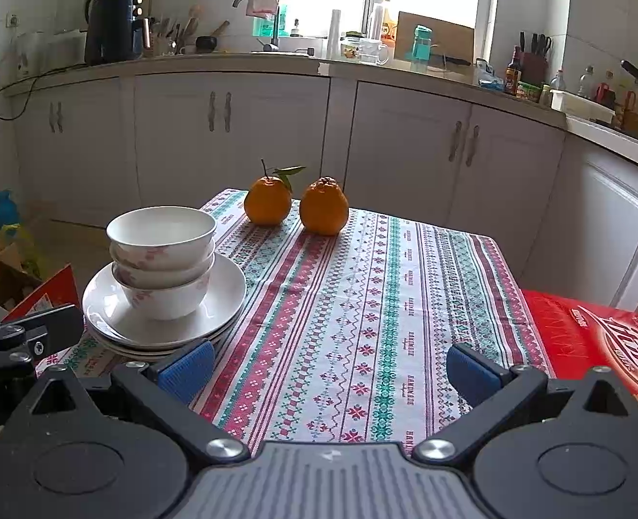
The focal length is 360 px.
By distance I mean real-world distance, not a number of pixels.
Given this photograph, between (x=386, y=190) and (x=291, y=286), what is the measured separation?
2.803 feet

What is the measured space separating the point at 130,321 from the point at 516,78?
64.55 inches

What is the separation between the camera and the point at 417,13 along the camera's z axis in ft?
4.503

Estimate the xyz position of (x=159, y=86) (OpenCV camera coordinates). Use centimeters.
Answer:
(-58.9, -63.3, 112.4)

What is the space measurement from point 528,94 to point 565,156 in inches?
15.60

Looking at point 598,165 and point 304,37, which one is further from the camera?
point 304,37

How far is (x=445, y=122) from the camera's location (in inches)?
42.39

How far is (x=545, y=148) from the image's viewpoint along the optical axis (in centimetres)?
104.2

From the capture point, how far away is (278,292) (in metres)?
0.456

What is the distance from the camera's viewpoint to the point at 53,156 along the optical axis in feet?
4.312

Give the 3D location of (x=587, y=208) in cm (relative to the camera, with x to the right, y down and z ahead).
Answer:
(81.8, -15.6, 87.2)

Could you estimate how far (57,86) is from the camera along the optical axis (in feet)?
3.724

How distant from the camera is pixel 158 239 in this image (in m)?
0.357

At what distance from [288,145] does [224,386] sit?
3.337 ft

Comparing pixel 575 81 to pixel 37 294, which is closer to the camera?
pixel 37 294

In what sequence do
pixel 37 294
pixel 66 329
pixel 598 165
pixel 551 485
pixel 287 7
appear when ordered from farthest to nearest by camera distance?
pixel 287 7
pixel 598 165
pixel 37 294
pixel 66 329
pixel 551 485

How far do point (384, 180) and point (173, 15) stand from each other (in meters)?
1.346

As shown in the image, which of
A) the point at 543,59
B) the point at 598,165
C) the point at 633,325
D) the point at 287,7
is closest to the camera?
the point at 633,325

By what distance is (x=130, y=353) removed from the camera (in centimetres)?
29.1

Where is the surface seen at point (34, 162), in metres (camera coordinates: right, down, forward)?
(-1.430, -0.484, 1.339)

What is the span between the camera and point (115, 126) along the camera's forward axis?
4.000ft

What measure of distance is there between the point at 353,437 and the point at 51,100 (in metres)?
1.752

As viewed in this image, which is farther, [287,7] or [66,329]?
[287,7]
